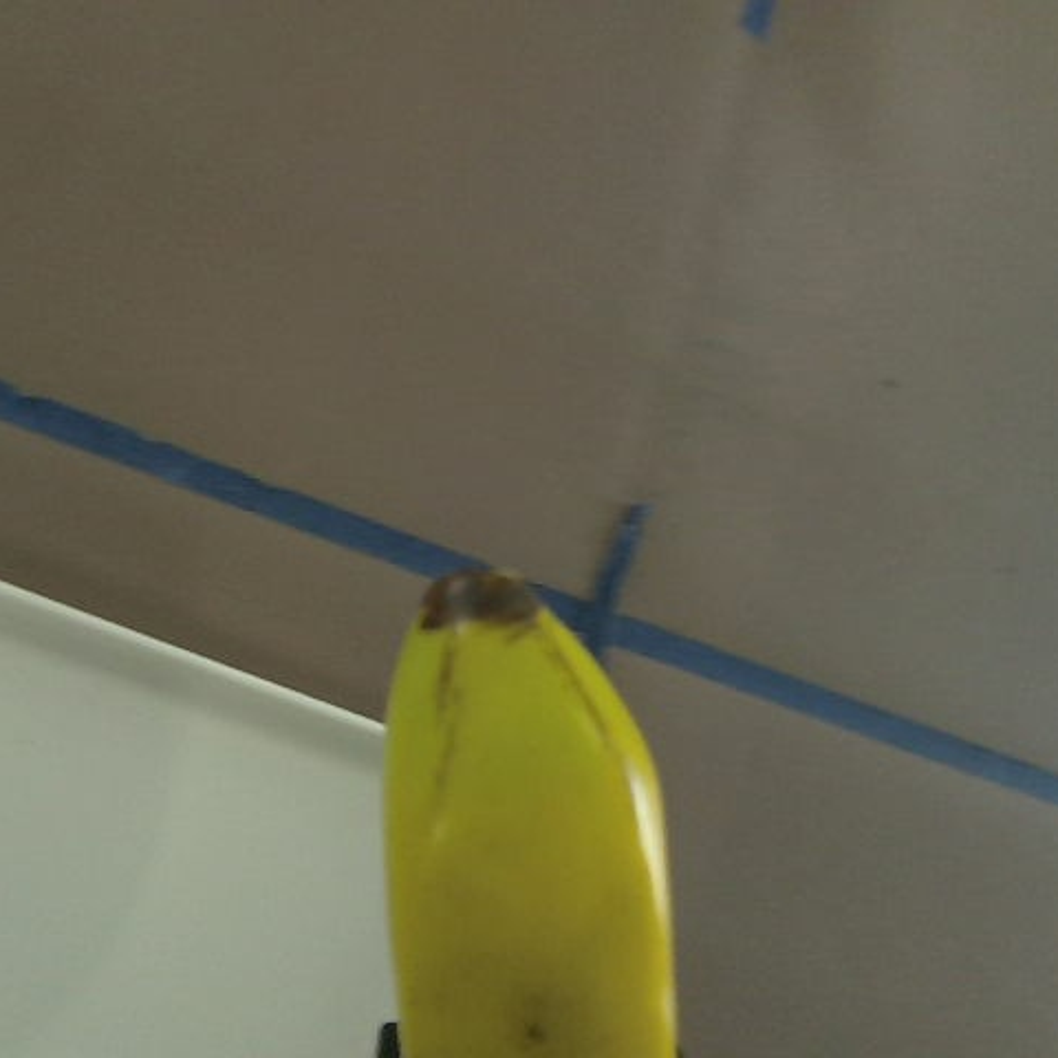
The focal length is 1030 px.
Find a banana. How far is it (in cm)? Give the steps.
Pixel: (525, 816)
Edges: (386, 821), (662, 810)
Size in the image = √((662 - 386)² + (821 - 810)²) = 276 px
Actual size ≈ 3.7 cm
Distance from the camera = focal length · actual size / size in the image = 1030 · 3.7 / 276 = 13.8 cm
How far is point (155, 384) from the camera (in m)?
0.28
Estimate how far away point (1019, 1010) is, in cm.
32.6
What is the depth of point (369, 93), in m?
0.30
